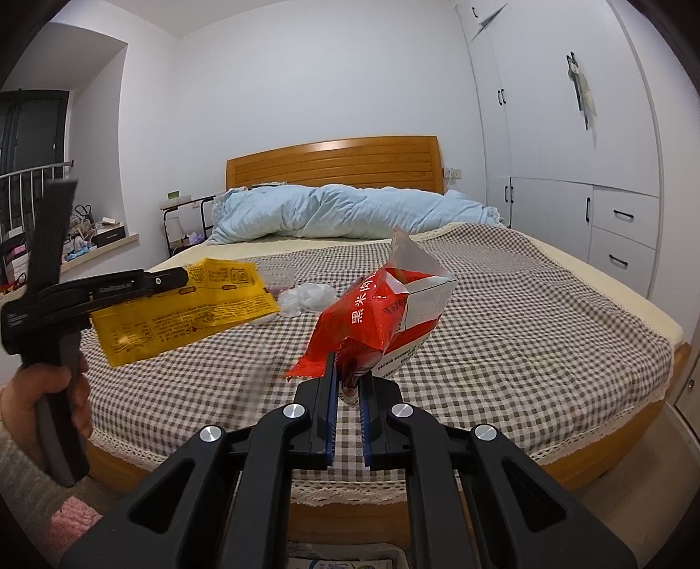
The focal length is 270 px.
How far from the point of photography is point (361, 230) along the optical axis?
3.375ft

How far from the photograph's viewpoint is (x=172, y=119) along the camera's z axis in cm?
169.4

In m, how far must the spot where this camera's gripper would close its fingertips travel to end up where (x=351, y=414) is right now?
0.149

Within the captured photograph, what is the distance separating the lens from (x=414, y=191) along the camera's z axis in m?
1.066

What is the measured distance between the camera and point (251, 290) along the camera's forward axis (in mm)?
310

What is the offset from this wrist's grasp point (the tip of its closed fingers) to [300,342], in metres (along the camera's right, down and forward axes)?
(-0.072, 0.040, 0.261)

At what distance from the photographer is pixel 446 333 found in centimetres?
38.5

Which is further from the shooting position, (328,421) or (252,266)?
(252,266)

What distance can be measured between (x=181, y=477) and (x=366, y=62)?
2.524 m

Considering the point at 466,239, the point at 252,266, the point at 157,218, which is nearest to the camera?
the point at 252,266

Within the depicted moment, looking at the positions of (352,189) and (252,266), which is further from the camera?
(352,189)

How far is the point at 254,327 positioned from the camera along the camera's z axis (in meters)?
0.438

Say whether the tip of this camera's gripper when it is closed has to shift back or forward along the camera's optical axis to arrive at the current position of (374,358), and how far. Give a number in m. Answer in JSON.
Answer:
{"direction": "back", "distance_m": 0.039}

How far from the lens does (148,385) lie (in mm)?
286

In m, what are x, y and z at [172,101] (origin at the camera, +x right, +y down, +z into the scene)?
(-1.627, -1.751, 1.631)

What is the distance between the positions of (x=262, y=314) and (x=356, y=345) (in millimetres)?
230

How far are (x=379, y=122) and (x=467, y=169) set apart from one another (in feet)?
2.696

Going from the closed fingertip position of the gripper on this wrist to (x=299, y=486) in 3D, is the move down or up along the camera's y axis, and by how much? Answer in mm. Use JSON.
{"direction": "down", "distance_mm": 149}

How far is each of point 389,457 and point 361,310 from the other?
0.176ft

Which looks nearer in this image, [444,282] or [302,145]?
[444,282]

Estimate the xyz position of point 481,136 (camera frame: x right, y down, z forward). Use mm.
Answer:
(1145, -1314, 1831)

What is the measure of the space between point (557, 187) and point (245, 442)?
1.672 meters

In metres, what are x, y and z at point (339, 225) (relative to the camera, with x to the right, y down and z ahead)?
(-0.033, -0.258, 1.050)

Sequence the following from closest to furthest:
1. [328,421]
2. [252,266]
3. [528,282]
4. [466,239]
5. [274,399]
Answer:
1. [328,421]
2. [274,399]
3. [252,266]
4. [528,282]
5. [466,239]

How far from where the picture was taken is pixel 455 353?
0.332 meters

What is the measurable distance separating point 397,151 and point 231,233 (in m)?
1.378

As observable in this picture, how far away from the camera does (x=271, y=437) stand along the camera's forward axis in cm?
6.1
